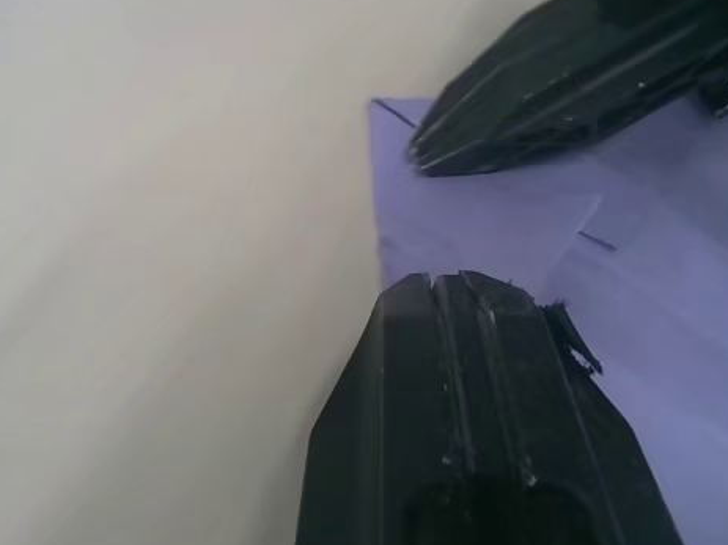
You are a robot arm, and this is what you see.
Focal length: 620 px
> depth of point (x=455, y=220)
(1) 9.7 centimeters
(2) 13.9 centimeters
2
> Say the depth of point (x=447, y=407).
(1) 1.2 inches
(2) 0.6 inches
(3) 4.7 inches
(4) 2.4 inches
4
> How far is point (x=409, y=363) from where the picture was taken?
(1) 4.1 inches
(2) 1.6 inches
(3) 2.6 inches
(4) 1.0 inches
3
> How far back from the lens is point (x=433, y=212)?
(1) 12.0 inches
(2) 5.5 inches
2
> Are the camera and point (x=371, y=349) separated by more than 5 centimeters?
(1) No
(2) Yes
2
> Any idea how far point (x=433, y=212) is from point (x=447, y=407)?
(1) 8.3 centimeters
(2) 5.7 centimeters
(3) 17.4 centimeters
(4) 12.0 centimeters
1
